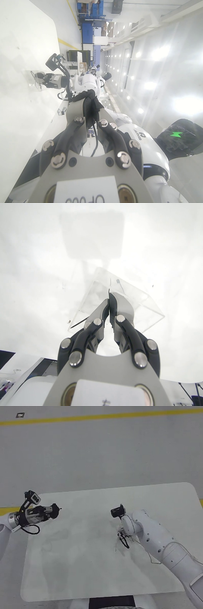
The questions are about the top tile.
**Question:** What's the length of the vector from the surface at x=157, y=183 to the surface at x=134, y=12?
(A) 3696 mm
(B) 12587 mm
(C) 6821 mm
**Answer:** C

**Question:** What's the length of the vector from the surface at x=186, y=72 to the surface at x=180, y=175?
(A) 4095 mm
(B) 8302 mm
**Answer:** A

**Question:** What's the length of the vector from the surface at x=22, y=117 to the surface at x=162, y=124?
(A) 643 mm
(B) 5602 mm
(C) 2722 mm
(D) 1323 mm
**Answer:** B

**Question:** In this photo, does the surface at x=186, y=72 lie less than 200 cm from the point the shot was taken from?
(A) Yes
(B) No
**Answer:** B

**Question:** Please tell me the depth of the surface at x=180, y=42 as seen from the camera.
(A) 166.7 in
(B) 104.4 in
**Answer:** A

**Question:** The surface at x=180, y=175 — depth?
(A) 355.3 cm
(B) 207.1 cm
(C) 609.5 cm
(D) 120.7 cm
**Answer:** A

